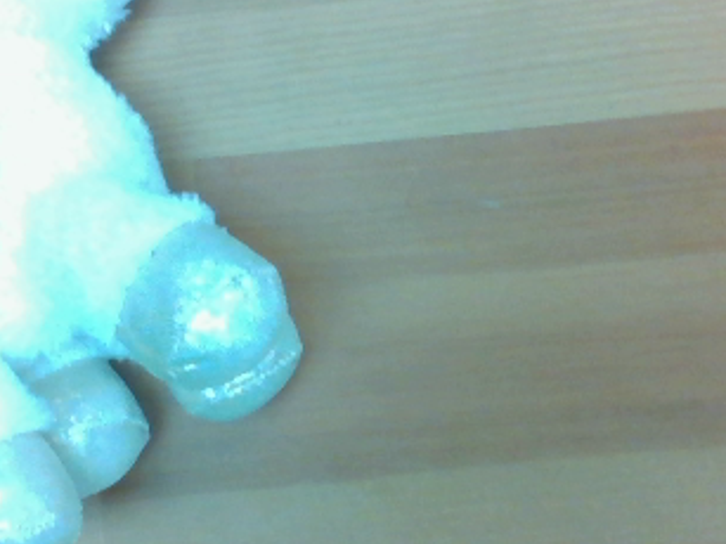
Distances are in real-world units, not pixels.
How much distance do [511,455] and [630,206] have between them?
0.080 metres

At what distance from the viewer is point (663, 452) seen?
1.381ft

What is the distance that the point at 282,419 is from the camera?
0.421m

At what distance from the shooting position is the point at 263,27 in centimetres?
42.4

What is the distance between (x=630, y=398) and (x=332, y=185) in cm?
10.7

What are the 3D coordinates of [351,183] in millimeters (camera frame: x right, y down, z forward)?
(-3, -26, 422)

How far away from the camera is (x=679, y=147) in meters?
0.423

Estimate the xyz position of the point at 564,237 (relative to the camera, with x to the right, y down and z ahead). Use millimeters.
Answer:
(59, -10, 422)

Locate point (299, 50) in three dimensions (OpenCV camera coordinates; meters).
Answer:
(-0.019, -0.066, 0.423)

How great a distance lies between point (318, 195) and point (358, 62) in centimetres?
4.1

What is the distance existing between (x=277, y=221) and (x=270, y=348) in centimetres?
4.9

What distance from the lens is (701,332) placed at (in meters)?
0.422

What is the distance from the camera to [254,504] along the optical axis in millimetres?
420

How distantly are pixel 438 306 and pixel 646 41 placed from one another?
99 mm

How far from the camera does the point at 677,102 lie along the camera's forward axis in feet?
1.387

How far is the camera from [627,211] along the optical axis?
422mm

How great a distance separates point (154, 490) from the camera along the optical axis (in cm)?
42.0

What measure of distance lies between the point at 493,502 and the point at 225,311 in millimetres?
105
